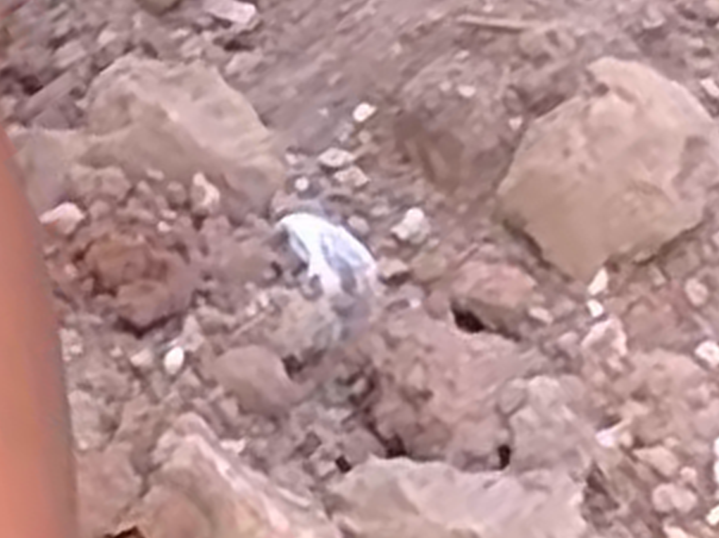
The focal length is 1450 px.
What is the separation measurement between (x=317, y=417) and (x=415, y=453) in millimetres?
55

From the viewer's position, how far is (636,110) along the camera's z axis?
0.726 m

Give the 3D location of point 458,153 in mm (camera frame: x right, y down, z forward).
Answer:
(52, -61, 773)

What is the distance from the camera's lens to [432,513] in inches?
23.68

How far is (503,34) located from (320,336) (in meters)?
0.206

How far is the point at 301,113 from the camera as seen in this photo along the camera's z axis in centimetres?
84.1

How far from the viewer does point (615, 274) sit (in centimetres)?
75.1

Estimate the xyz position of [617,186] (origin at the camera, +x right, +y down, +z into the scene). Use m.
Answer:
(0.126, -0.040, 0.716)

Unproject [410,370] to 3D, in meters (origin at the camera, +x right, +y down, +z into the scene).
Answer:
(0.023, 0.047, 0.671)

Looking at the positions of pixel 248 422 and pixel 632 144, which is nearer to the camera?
pixel 248 422

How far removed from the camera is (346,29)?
2.824 ft

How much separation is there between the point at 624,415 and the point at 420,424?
105 millimetres

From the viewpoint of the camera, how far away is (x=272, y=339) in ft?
2.256

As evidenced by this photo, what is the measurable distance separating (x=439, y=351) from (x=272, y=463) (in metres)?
0.094

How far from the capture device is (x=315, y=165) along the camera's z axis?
811mm

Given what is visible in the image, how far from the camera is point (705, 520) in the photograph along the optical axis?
66.0 cm

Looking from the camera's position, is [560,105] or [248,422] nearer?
[248,422]

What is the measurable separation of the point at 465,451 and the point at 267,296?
0.420 feet

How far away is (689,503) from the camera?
0.665 meters

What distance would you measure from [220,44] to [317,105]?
107 mm
